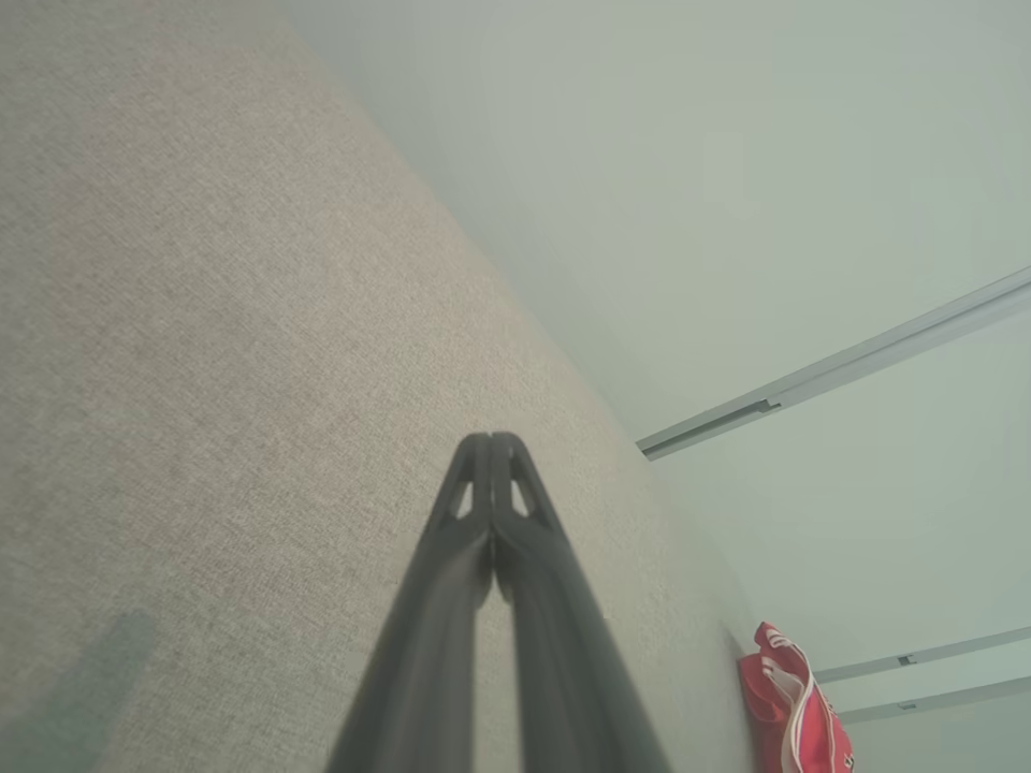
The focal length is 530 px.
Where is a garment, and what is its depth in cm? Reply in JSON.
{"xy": [797, 703], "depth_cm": 46.8}
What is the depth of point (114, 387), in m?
0.17
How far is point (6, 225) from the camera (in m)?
0.16
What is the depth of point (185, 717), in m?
0.15
